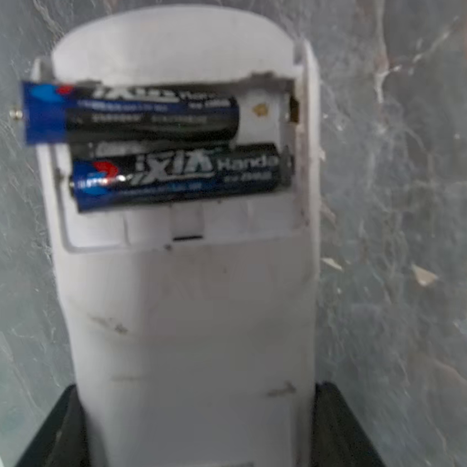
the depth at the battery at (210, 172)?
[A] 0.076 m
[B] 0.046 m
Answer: [A]
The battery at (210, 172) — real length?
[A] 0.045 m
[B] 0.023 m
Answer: [A]
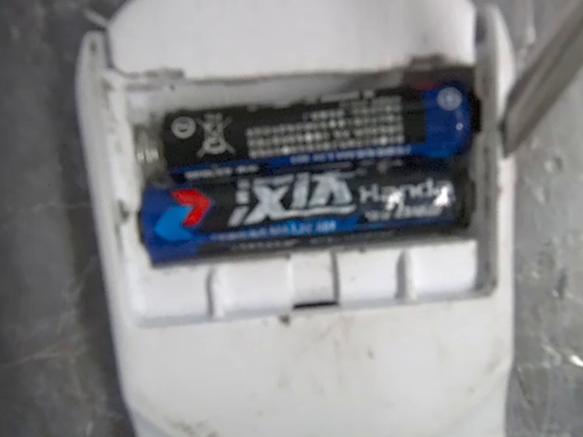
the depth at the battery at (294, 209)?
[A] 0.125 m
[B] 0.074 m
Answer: [B]
